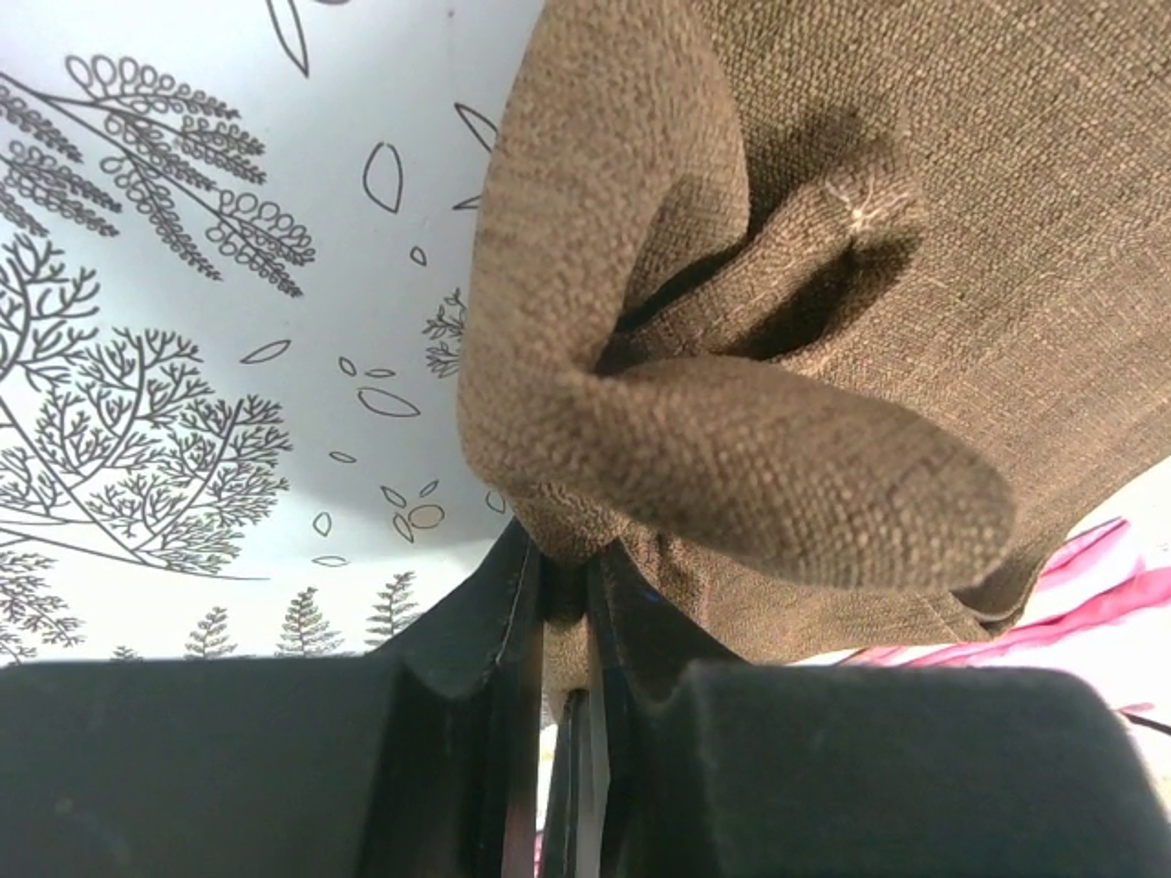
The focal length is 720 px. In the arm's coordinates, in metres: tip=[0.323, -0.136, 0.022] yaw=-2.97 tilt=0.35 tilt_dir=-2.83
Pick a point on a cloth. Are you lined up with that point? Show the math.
Cloth: at (815, 337)
Where the gripper would land: (556, 514)
Error right in the image ≈ 0.048 m
Error up in the image ≈ 0.041 m
Image right, in the arm's axes = (cos(yaw), sin(yaw)) = (cos(-2.97), sin(-2.97)) = (-0.985, -0.171)
Image up, in the arm's axes = (-sin(yaw), cos(yaw)) = (0.171, -0.985)
Move = error right · image right + error up · image up = 0.048 · (-0.985, -0.171) + 0.041 · (0.171, -0.985) = (-0.040, -0.049) m
Target = tip + move = (0.323, -0.136) + (-0.040, -0.049) = (0.283, -0.185) m
Length of the move = √((-0.040)² + (-0.049)²) = 0.063 m
Lined up (within 0.02 m)? 0.063 ≥ 0.02, so no
